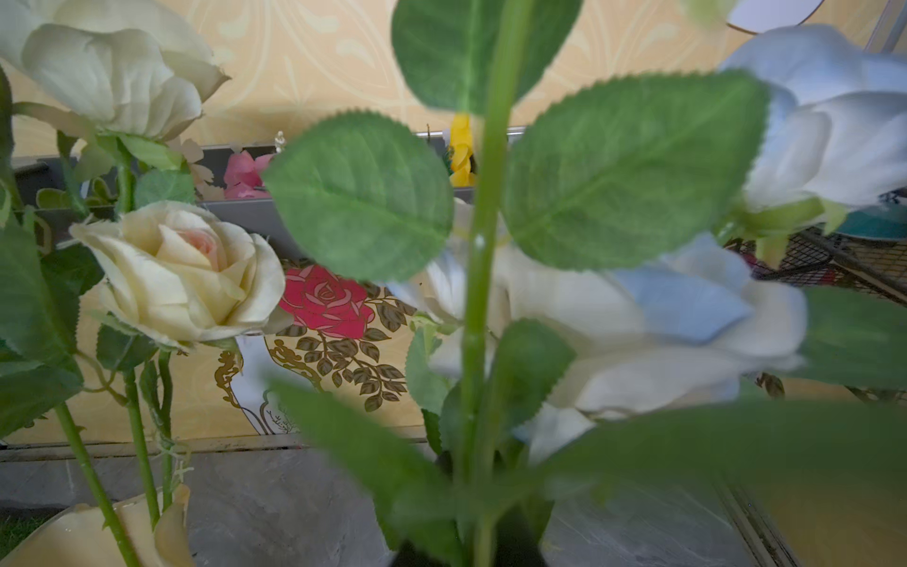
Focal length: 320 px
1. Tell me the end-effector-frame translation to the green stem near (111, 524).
left: 9.3 in, down: 5.5 in, forward: 2.3 in
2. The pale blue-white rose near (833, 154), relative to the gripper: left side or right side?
right
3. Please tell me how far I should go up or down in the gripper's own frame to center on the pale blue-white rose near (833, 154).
up: 3.1 in
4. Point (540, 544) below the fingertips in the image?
yes
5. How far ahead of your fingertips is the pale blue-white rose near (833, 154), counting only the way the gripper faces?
about 1.7 in
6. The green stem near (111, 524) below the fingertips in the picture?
yes
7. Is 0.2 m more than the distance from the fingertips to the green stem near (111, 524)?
no
